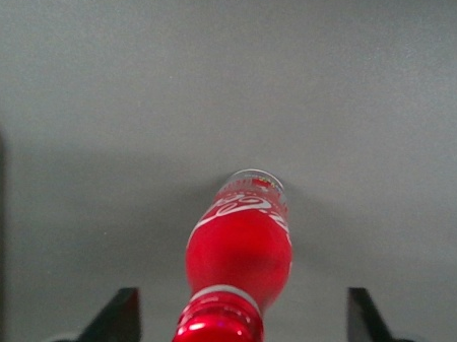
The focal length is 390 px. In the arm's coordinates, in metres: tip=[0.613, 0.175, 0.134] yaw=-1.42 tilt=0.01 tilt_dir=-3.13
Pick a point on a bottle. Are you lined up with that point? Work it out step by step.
Bottle: at (237, 296)
Going straight down, the gripper lands at: (238, 298)
Offset right in the picture ≈ 0.002 m
Offset up in the picture ≈ 0.012 m
Picture right, in the arm's axes = (cos(yaw), sin(yaw)) = (cos(-1.42), sin(-1.42)) = (0.150, -0.989)
Picture up, in the arm's axes = (-sin(yaw), cos(yaw)) = (0.989, 0.150)
Move = offset right × picture right + offset up × picture up = 0.002 × (0.150, -0.989) + 0.012 × (0.989, 0.150) = (0.012, 0.000) m
New position = tip + move = (0.613, 0.175) + (0.012, 0.000) = (0.625, 0.175) m
Length of the move = √(0.012² + 0.000²) = 0.012 m
Lined up (within 0.02 m)? 0.012 < 0.02, so yes
